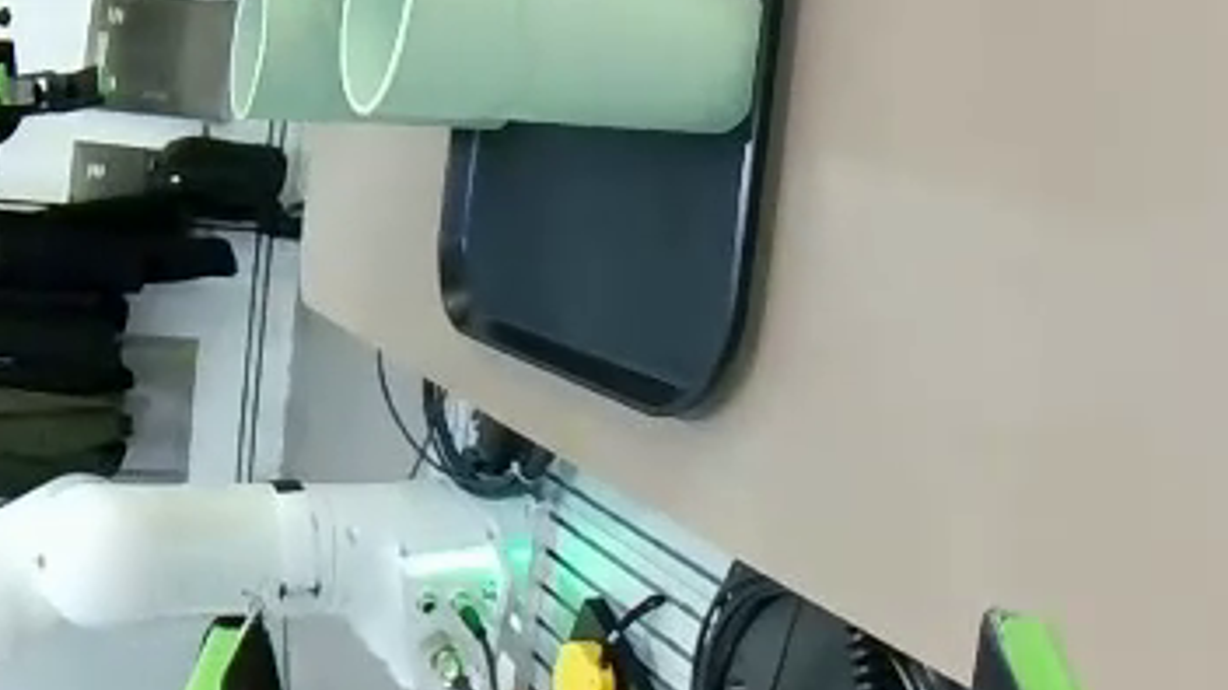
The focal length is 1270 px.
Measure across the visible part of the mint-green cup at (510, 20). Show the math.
Real size ≈ 16.8 cm
Edge pixels: (348, 0), (758, 51)
Size in the image = √((758 - 348)² + (51 - 0)²) = 413 px
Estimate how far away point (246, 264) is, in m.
4.400
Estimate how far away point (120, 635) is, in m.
4.193
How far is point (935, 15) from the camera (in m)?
0.427
